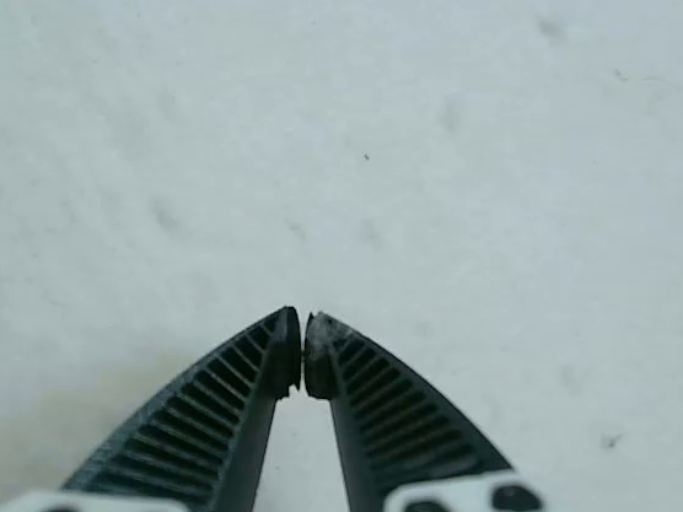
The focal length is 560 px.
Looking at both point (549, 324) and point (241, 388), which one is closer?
point (241, 388)

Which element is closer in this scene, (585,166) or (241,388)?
(241,388)

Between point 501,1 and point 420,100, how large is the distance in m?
0.063

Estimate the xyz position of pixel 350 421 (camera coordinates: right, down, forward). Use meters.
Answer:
(0.002, 0.030, 0.102)

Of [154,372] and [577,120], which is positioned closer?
[154,372]

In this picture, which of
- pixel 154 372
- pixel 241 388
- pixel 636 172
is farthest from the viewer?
pixel 636 172

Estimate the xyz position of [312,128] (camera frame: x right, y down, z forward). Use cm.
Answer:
(-1.0, -4.5, 19.6)

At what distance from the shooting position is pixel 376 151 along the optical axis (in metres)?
0.199

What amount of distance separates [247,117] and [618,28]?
0.170 metres

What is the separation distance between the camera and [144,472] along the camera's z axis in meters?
0.089

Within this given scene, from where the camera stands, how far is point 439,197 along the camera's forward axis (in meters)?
0.201

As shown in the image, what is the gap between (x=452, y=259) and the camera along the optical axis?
195 millimetres

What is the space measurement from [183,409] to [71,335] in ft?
0.250

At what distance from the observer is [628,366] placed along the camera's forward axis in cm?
19.8

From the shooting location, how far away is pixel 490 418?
18.1 centimetres

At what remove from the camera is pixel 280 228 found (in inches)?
7.20

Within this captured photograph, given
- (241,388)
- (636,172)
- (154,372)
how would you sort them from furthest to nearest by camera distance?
(636,172), (154,372), (241,388)

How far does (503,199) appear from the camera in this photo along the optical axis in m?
0.207

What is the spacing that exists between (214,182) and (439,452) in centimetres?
12.2

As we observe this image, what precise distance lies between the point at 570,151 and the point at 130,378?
7.06 inches

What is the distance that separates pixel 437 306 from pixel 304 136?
74 mm

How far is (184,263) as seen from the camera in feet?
0.571

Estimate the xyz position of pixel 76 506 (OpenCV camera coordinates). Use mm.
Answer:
(-36, 34, 76)
